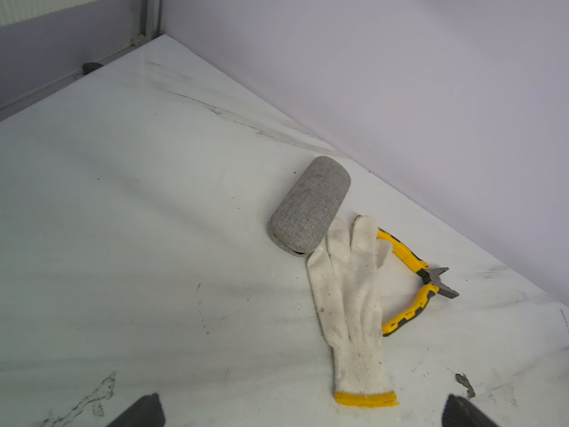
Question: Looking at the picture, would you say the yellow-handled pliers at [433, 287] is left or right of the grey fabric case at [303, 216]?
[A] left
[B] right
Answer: [B]

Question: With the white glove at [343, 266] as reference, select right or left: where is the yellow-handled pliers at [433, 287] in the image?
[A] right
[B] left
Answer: [A]

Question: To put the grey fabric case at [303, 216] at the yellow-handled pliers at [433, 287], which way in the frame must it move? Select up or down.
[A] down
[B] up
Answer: [A]

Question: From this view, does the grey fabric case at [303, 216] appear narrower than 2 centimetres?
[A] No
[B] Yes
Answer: [A]

